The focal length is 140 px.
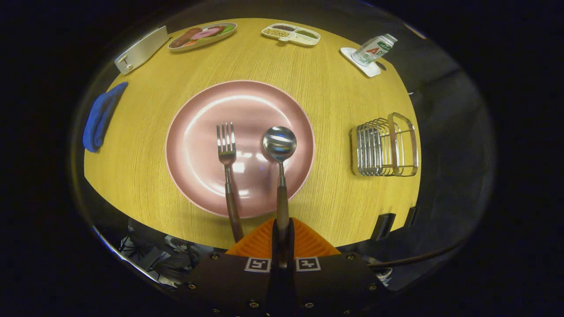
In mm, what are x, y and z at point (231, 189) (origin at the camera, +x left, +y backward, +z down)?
(68, -165, 41)

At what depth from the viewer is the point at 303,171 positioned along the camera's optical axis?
0.195 m

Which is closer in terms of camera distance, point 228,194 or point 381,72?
point 228,194

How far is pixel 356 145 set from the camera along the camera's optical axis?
22.9cm

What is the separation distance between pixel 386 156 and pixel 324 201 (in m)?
0.192

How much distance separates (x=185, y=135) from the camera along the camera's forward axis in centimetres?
16.6

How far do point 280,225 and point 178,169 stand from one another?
155mm

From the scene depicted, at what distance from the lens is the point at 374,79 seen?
0.297 meters

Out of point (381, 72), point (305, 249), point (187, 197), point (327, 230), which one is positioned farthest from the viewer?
point (381, 72)

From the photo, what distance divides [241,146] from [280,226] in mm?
131

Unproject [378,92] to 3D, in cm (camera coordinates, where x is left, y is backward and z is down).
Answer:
(-26.3, -29.2, -22.6)

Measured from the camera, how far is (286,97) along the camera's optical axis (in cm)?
18.5

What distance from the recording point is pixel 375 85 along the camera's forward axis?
0.961 ft

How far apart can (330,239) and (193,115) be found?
347 mm

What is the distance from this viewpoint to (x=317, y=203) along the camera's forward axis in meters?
0.225

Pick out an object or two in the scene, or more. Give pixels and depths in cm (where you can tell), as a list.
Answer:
- spoon (280, 145): 18.1 cm
- fork (227, 154): 18.1 cm
- pink plate (198, 145): 17.5 cm
- silver box (141, 49)
- divided tray (290, 34)
- white coaster (369, 68): 29.1 cm

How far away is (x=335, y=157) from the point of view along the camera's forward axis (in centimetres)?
24.0

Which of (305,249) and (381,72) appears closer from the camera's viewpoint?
(305,249)
